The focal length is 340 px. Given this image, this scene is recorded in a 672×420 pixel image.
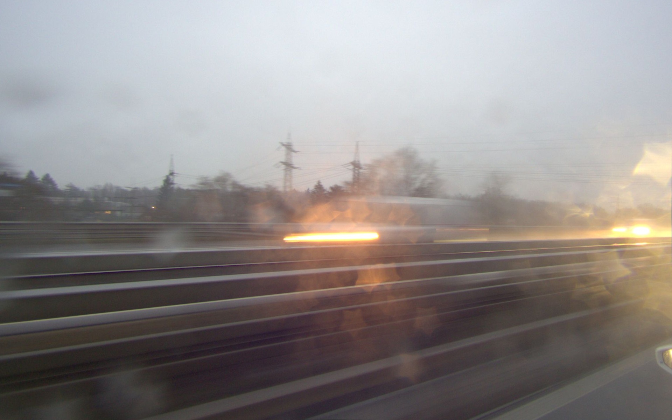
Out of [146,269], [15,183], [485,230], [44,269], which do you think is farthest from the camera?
[15,183]

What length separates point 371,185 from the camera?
158 feet

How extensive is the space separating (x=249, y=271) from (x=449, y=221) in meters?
6.87

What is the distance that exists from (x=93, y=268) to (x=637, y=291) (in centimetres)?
846

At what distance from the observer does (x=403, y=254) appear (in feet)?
18.3

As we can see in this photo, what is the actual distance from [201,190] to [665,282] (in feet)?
201

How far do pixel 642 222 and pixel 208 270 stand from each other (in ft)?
113

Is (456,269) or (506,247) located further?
(506,247)

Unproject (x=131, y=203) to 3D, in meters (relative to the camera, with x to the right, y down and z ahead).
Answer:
(-10.22, -0.41, 17.03)

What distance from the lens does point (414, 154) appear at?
1957 inches

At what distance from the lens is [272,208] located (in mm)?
21424

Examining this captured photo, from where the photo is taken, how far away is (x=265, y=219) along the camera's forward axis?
21.3m

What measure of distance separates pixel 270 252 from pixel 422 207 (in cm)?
609

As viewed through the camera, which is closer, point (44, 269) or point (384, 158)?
point (44, 269)

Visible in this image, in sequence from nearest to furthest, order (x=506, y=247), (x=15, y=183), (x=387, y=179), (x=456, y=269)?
(x=456, y=269) < (x=506, y=247) < (x=15, y=183) < (x=387, y=179)

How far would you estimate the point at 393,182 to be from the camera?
151ft

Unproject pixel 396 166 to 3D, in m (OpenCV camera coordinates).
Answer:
(7.93, -6.10, 47.01)

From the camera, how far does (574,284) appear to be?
16.1ft

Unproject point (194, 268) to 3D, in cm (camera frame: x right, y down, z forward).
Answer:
(-164, 62, 393)

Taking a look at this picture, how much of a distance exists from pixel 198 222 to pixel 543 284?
14.7m

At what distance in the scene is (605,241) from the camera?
8.35 metres

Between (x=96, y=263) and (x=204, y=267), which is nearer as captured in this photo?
(x=96, y=263)

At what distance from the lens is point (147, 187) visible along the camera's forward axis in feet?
57.8
